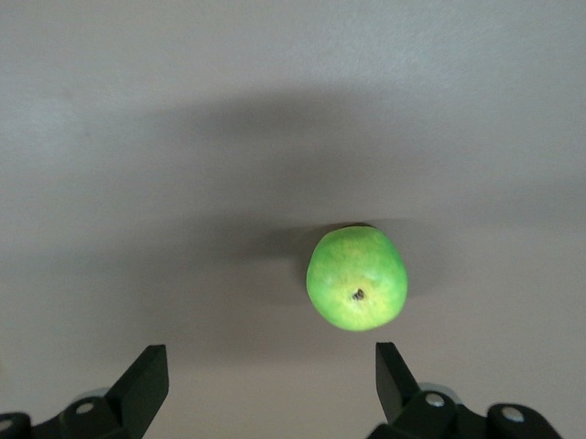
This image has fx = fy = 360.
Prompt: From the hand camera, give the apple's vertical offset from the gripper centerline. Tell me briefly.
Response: 0.8 cm up relative to the gripper axis.

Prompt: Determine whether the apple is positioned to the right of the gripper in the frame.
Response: Yep

